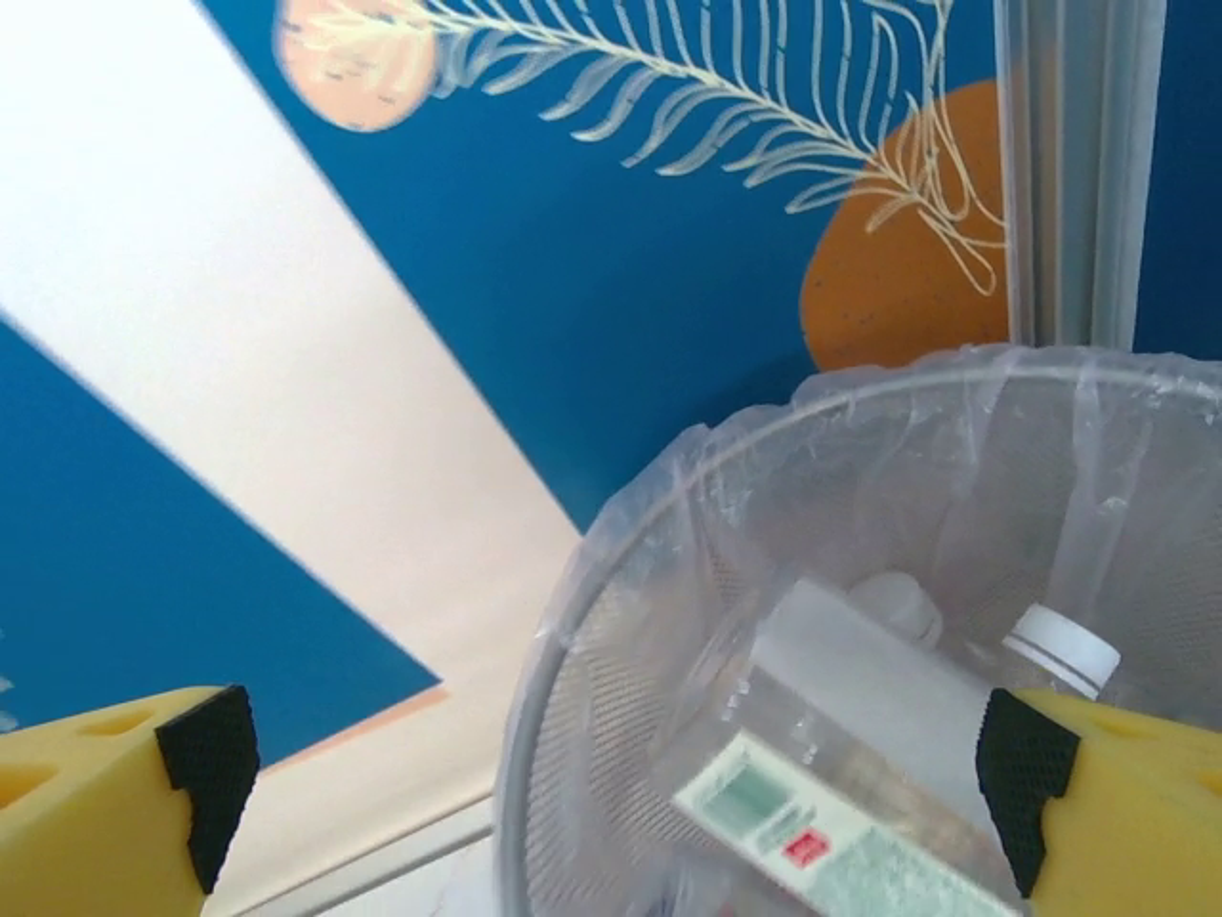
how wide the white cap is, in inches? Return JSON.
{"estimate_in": 0.7}
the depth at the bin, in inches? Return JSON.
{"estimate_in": 9.8}
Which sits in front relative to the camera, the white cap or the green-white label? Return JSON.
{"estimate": "green-white label"}
